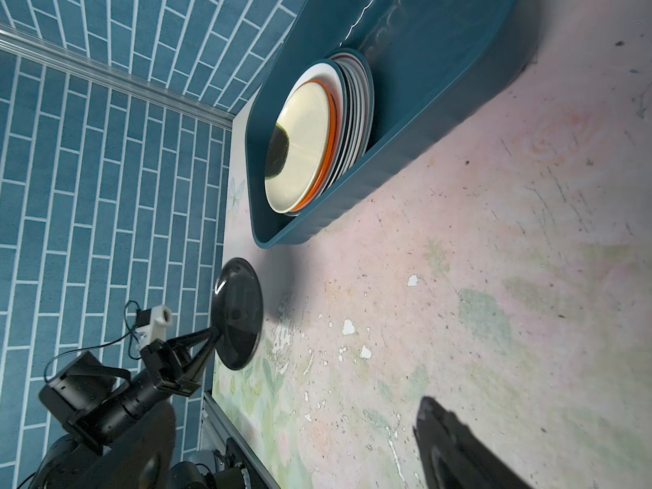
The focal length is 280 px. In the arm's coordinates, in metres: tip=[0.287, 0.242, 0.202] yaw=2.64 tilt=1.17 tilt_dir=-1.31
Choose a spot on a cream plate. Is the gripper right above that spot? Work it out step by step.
Cream plate: at (299, 156)
Going straight down, the gripper lands at: (519, 372)
Gap right in the image: about -0.175 m
Gap up in the image: about 0.238 m
Image right, in the arm's axes = (cos(yaw), sin(yaw)) = (cos(2.64), sin(2.64)) = (-0.877, 0.481)
Image up, in the arm's axes = (-sin(yaw), cos(yaw)) = (-0.481, -0.877)
Move = gap right * image right + gap up * image up = -0.175 * (-0.877, 0.481) + 0.238 * (-0.481, -0.877) = (0.039, -0.293) m
New position = tip + move = (0.287, 0.242) + (0.039, -0.293) = (0.326, -0.051) m
Length of the move = sqrt(0.039^2 + (-0.293)^2) = 0.296 m
Lined up (within 0.02 m)? 0.296 >= 0.02, so no
